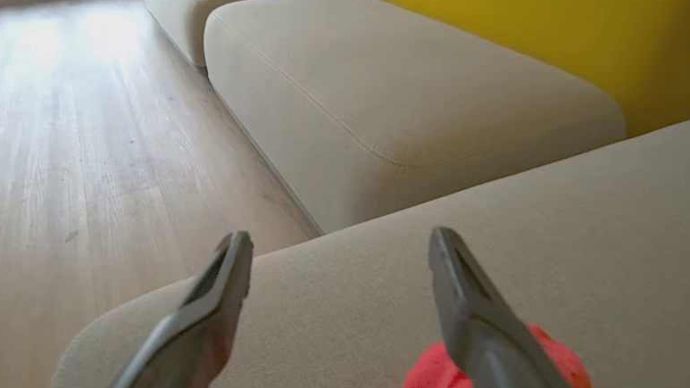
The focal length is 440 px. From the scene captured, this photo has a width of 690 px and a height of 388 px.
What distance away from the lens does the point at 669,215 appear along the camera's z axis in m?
0.477

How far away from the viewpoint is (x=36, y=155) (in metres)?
1.201

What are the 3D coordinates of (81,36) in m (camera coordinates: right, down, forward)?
(-1.216, -0.729, 1.965)

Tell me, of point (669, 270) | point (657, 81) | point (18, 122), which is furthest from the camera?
point (18, 122)

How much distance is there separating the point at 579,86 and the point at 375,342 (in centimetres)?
61.8

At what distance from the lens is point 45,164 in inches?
45.92

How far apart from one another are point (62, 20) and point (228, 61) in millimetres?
1597

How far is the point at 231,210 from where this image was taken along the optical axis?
3.379 feet

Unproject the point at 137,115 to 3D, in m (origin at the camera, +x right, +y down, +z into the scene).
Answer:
(-0.656, -0.248, 1.374)

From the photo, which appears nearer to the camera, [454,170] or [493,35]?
[454,170]

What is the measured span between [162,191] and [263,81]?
0.392 meters

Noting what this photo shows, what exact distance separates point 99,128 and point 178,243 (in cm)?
61.4

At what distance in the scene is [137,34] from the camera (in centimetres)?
197.9

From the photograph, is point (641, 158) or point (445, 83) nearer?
point (641, 158)

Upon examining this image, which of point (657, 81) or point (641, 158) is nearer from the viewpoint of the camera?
point (641, 158)

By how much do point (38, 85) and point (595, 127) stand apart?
5.803 feet

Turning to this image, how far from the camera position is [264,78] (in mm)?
925

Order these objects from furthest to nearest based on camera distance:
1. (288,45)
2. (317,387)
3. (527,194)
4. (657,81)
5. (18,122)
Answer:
(18,122) → (288,45) → (657,81) → (527,194) → (317,387)

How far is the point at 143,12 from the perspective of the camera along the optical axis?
7.387ft

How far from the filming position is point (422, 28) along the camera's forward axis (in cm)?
97.2

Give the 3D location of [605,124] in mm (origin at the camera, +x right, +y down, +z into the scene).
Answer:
(412, -110, 701)

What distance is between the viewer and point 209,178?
3.665 ft

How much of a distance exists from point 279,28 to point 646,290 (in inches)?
35.52
